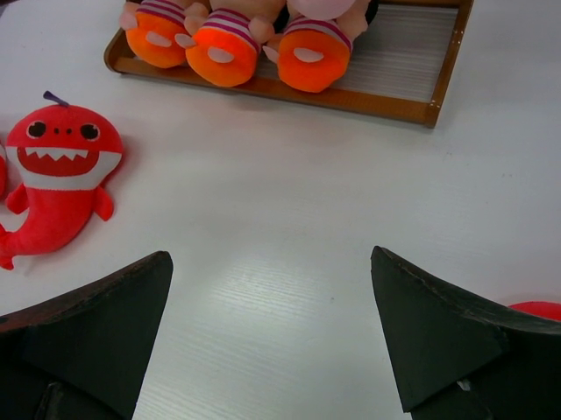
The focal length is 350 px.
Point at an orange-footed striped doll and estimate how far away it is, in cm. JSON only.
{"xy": [159, 38], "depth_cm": 43.3}
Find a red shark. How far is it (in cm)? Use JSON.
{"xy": [65, 148], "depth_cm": 40.9}
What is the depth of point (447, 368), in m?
0.082
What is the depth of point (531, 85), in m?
0.370
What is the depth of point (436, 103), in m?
0.354
